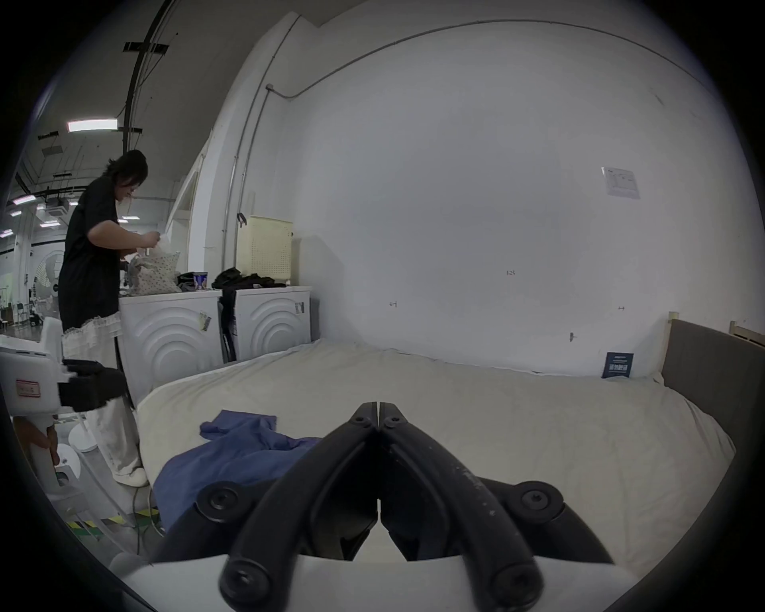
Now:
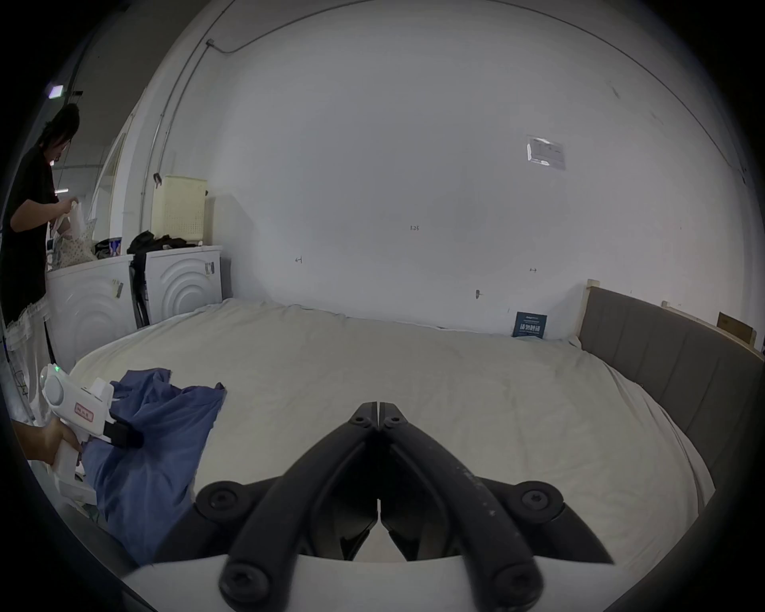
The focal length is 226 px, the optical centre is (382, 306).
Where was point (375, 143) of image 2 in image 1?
[464, 186]
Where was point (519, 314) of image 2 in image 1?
[609, 355]
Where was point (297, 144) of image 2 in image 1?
[384, 188]
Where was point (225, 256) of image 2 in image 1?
[314, 297]
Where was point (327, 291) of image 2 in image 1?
[423, 335]
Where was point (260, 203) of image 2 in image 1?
[350, 246]
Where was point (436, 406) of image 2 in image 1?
[552, 454]
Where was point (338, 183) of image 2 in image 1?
[431, 228]
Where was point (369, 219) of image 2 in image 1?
[465, 264]
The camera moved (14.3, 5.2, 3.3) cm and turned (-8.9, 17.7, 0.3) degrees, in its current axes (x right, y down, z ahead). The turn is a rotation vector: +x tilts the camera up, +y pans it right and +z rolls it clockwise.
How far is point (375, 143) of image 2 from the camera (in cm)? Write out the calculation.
In image 1: (464, 186)
Lens distortion: too large to triangulate
Depth ≈ 98.5 cm
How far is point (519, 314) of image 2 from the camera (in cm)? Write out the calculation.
In image 1: (609, 355)
Lens distortion: too large to triangulate
Depth ≈ 100.1 cm
